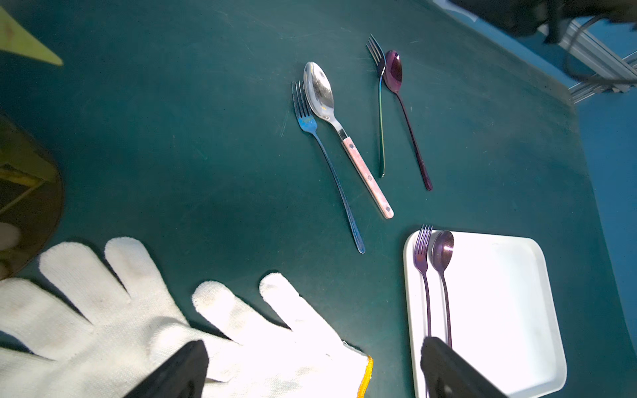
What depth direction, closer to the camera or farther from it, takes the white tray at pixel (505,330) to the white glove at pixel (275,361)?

closer

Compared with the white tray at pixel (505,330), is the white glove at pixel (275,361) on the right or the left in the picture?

left

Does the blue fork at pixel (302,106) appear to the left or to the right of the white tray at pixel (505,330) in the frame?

left

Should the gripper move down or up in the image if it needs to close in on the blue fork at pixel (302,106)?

up

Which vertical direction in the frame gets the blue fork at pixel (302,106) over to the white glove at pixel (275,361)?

down

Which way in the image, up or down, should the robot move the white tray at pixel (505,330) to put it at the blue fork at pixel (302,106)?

up

